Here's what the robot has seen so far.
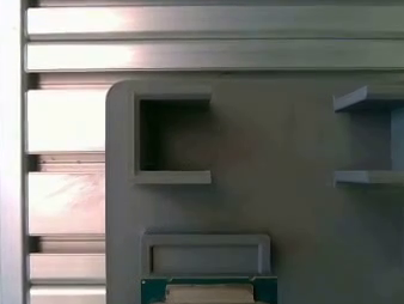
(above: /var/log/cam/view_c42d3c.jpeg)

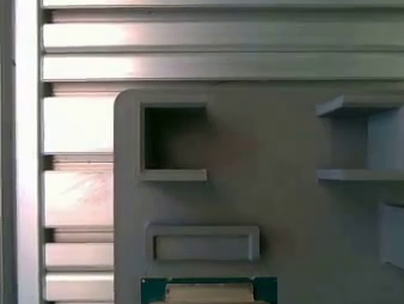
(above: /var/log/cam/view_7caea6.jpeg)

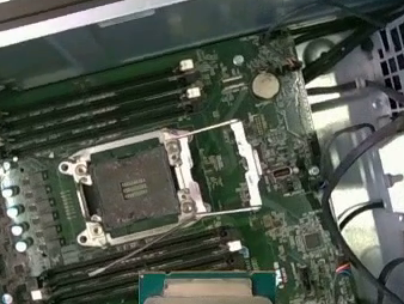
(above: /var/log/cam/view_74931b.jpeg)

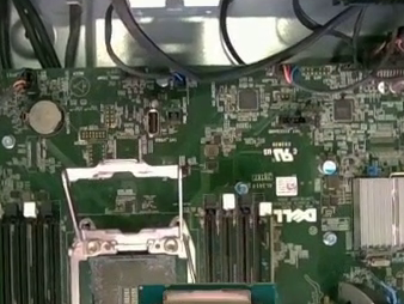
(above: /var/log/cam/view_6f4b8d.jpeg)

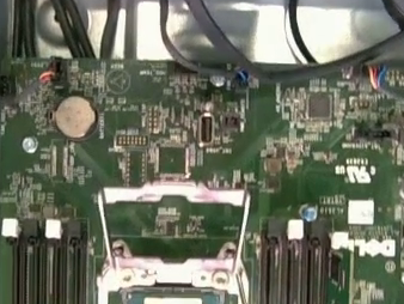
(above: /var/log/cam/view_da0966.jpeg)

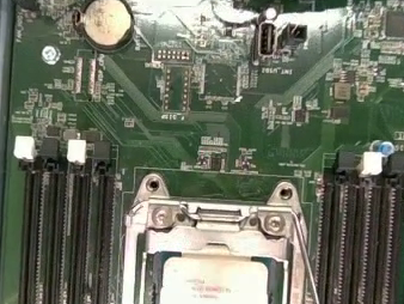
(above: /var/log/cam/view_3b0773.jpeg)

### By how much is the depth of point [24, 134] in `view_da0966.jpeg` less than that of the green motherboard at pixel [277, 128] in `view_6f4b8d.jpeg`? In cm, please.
5.6 cm

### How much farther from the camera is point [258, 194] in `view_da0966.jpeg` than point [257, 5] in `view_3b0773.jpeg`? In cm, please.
3.8 cm

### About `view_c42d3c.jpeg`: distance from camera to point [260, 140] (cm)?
22.6 cm

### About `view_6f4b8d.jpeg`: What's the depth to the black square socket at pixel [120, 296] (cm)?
28.3 cm

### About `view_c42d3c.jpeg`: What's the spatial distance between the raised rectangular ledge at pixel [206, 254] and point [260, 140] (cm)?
5.9 cm

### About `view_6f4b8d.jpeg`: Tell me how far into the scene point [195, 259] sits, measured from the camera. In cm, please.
28.7 cm

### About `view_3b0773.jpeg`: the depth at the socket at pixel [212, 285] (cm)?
19.3 cm

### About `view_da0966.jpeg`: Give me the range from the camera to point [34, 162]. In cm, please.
23.8 cm

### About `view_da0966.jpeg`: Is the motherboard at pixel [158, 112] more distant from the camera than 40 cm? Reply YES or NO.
NO

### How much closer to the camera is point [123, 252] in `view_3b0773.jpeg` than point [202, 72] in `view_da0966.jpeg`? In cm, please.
4.0 cm

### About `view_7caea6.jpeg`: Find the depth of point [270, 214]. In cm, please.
25.3 cm

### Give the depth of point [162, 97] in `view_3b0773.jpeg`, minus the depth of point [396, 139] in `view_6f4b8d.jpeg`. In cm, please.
-9.7 cm

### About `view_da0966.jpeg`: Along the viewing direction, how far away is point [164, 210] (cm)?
24.1 cm

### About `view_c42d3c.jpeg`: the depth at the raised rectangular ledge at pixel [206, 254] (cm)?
21.1 cm

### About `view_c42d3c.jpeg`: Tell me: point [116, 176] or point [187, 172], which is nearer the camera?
point [187, 172]

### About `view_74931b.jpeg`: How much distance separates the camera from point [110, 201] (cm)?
35.4 cm

